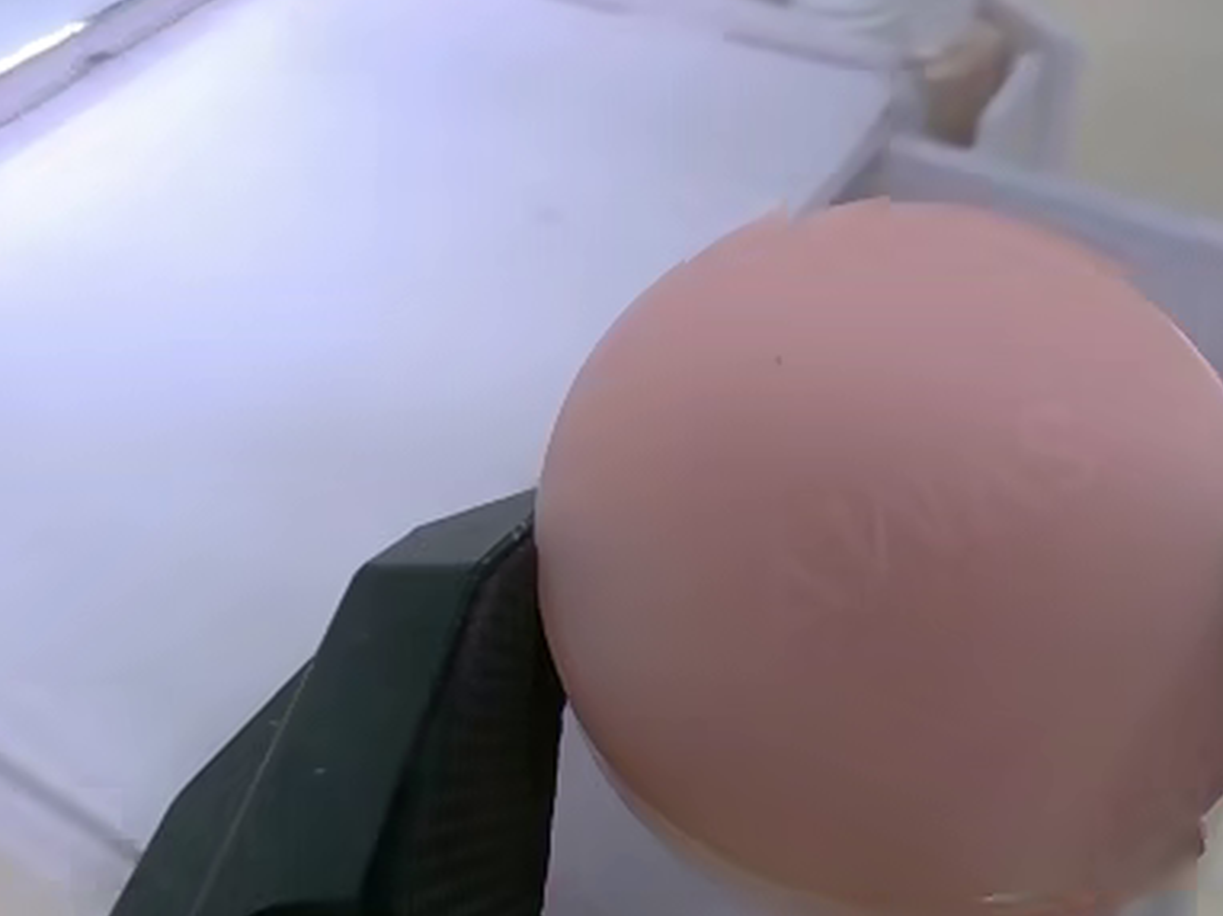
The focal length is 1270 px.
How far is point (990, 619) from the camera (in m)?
0.084
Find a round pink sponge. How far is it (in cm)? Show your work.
Location: (910, 558)
Edges: (750, 880), (1076, 248)
Size in pixels = √((1076 − 750)² + (880 − 248)²) = 711 px
Actual size ≈ 5.2 cm
Depth = focal length × actual size / size in pixels = 1270 × 5.2 / 711 = 9.3 cm
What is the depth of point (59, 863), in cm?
11.6
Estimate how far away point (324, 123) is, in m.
0.215
